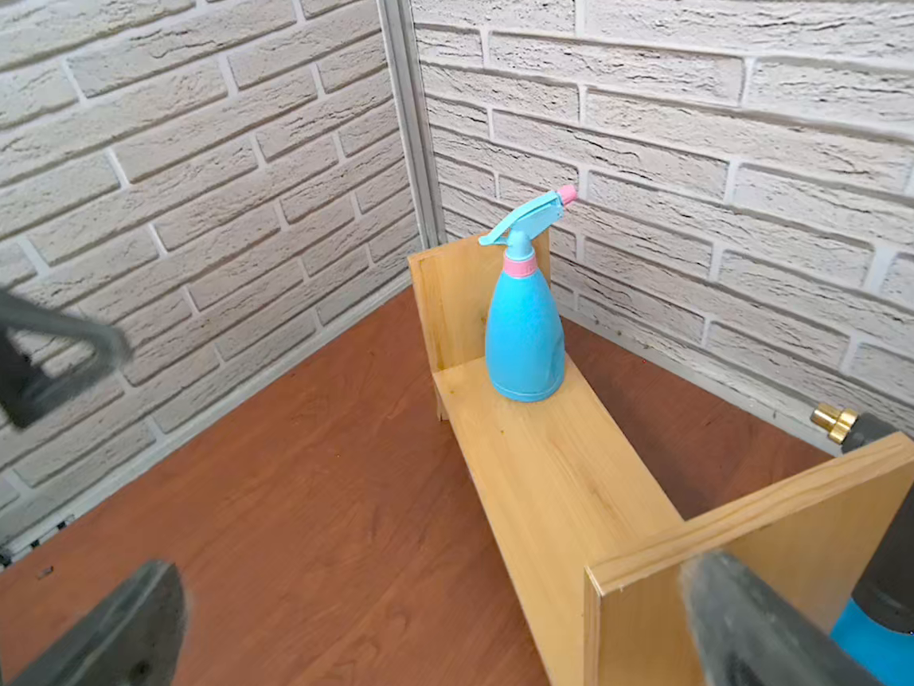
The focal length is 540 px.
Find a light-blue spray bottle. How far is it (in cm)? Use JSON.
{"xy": [524, 329], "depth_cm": 52.3}
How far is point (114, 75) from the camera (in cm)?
57.0
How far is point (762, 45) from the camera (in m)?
0.455
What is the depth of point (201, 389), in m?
0.769
